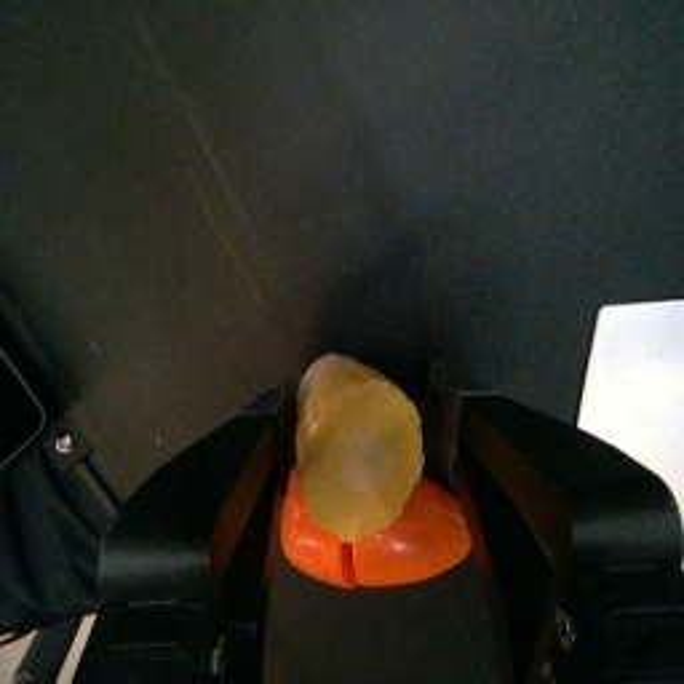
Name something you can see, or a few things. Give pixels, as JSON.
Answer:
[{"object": "corn", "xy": [356, 450]}, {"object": "white rectangular block", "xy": [642, 375]}]

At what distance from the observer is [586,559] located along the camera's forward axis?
0.063 metres

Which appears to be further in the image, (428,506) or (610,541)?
(428,506)

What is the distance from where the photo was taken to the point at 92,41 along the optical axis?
122 millimetres

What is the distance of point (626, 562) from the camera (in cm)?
6.4

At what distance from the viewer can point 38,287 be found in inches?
5.68

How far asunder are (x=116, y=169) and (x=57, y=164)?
0.065 feet

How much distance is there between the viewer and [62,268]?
0.142 meters

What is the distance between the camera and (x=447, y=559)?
0.148m

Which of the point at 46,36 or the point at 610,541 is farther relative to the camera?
the point at 46,36

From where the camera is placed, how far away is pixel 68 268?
14.2 cm

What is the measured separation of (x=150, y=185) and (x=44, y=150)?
0.116 feet

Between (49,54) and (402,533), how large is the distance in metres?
0.159

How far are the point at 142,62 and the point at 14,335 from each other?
0.086 m

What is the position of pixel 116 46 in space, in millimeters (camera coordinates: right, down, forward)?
(-67, -64, 122)

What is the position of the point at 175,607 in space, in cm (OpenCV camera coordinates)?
(-2.5, 3.0, 6.1)

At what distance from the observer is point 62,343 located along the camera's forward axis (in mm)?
150
